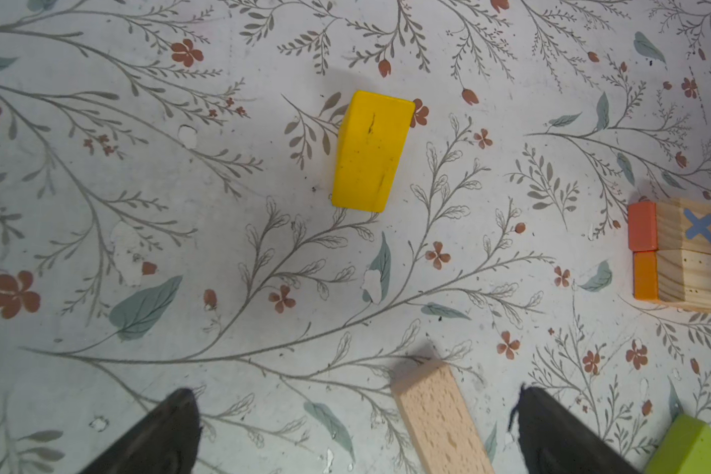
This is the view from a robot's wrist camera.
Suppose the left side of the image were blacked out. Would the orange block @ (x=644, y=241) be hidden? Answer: no
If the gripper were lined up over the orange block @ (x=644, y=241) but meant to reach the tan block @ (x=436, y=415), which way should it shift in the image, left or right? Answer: left
